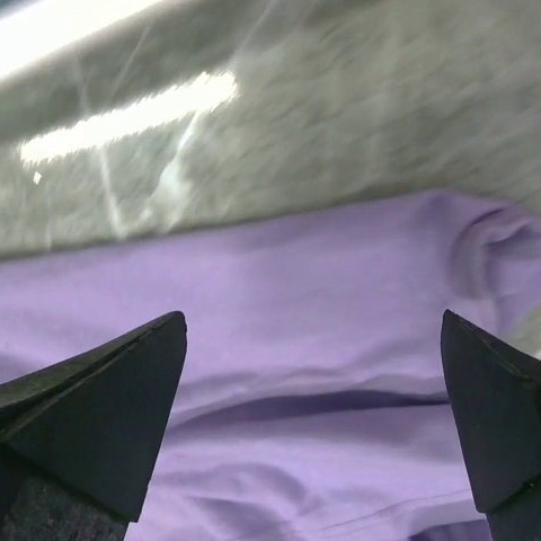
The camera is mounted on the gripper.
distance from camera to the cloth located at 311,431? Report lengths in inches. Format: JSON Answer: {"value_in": 8.9}
